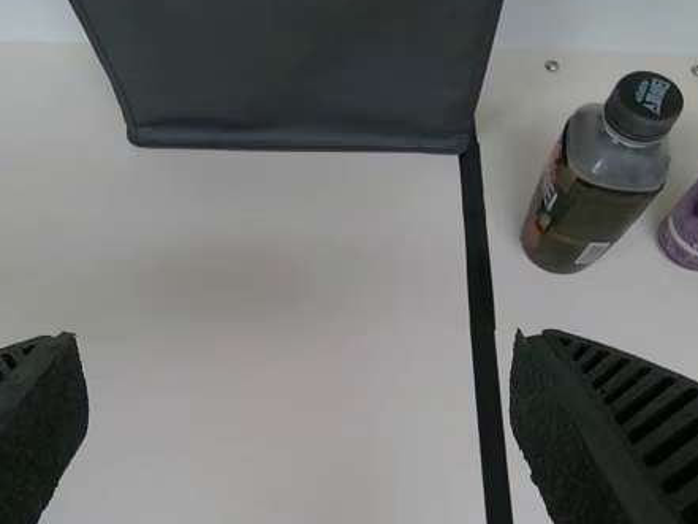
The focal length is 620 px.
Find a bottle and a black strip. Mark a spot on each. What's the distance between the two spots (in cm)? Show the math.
Bottle: pixel (606, 168), depth ≈ 37.9 cm
Black strip: pixel (474, 206), depth ≈ 51.8 cm
Offset across the image ≈ 5.3 cm
Depth offset = 51.8 - 37.9 = 13.9 cm
Total distance = √(offset across the image² + depth offset²) = √(5.3² + 13.9²) = 14.9 cm
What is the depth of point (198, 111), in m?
0.51
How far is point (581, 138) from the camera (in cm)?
38.8
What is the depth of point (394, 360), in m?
0.46
